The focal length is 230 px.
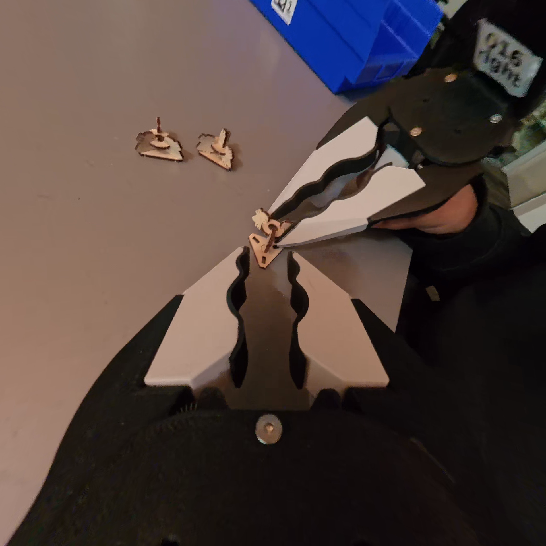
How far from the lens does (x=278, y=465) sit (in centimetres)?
4.5

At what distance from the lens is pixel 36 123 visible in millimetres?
150

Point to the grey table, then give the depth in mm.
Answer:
(88, 206), 144 mm

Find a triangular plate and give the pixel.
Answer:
(264, 251)

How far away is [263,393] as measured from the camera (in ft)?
0.469

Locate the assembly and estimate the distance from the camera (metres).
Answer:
[270, 227], 0.175 metres

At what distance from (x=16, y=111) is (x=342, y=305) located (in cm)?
23.3

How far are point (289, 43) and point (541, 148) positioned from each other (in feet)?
13.288

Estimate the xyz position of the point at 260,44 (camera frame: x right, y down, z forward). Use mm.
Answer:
(-16, -303, 304)

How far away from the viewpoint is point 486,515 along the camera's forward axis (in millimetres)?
41

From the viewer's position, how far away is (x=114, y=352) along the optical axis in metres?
0.121

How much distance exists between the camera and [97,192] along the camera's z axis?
14.9 centimetres

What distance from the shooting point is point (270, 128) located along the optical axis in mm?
246

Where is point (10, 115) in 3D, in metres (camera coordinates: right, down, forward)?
(-0.167, -0.100, 0.145)

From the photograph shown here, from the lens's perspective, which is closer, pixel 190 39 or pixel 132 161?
pixel 132 161

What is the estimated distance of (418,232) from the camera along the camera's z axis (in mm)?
247

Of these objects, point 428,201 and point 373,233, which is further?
point 373,233

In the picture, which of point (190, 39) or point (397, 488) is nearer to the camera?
point (397, 488)

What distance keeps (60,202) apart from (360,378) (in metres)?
0.184

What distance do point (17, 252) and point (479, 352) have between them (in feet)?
1.038
